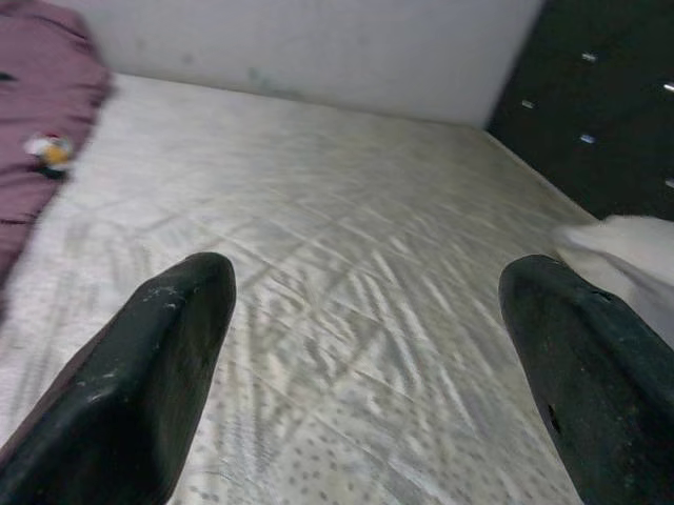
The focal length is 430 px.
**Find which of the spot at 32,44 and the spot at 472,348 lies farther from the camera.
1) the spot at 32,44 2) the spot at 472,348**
1)

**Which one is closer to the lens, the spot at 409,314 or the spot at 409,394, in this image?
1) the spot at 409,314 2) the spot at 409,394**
2)

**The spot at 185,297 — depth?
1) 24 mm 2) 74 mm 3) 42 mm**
2)

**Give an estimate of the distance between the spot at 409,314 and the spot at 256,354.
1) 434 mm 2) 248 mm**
2)

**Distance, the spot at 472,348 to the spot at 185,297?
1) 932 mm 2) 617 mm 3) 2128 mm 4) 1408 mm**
2)

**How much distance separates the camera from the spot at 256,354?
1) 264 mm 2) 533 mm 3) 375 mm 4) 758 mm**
2)

